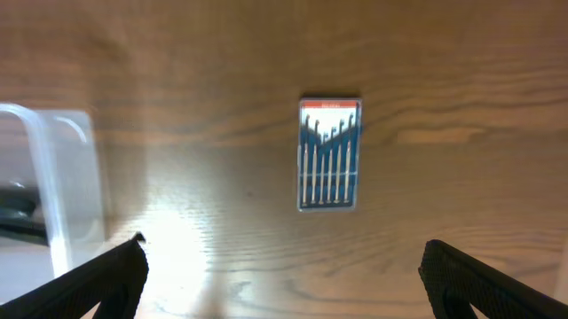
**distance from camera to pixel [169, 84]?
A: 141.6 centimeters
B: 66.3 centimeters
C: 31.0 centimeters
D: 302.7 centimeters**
C

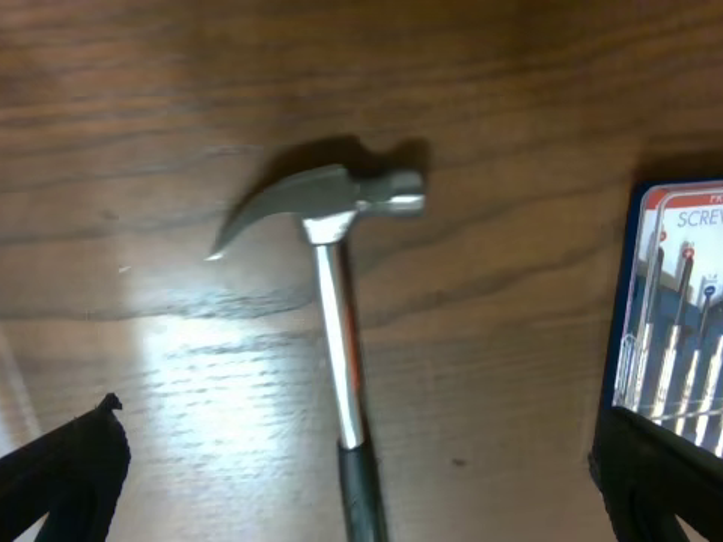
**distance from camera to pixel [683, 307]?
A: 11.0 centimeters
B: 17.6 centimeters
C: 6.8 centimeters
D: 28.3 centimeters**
B

